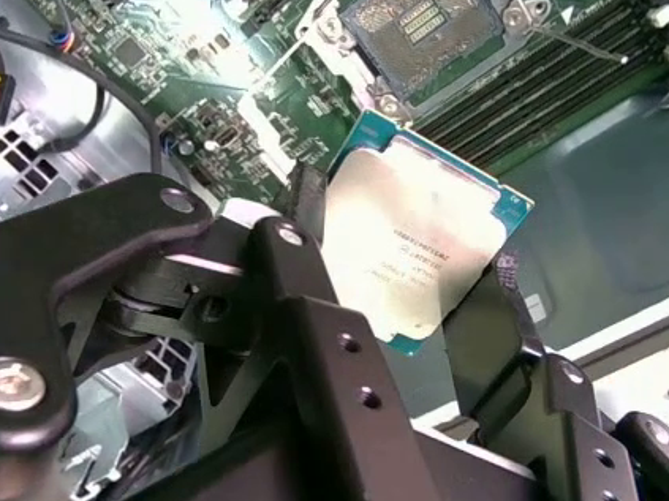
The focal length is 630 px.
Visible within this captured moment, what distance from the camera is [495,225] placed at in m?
0.143

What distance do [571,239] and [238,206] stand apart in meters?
0.183

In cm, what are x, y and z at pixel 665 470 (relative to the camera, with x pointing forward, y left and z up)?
(10.2, -5.6, -3.7)

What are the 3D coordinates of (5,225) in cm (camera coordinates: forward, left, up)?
(8.2, 4.3, 0.3)

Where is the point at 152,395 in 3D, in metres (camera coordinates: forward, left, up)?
(0.326, 0.095, -0.076)

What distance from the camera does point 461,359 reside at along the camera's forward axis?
0.478ft

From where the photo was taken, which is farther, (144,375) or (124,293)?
(144,375)

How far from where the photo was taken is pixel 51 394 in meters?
0.063

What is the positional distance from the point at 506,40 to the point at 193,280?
0.798 ft

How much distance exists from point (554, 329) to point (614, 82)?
0.477 ft

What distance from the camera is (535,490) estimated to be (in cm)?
8.8

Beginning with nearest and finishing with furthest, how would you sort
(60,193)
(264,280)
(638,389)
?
(264,280) < (60,193) < (638,389)

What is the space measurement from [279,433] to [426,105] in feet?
0.866

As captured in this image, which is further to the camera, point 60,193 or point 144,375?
point 60,193

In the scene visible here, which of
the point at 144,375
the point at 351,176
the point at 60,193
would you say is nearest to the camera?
the point at 351,176

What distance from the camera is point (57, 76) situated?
33.2 centimetres

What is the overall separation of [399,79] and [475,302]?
0.186 metres

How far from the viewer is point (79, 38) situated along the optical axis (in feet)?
1.012

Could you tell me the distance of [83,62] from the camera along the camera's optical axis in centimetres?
30.8

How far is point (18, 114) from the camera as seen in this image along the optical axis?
1.132 ft

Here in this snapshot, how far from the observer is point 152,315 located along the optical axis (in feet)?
0.336

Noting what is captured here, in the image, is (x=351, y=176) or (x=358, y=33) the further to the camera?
(x=358, y=33)

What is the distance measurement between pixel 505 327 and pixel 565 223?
0.157 meters
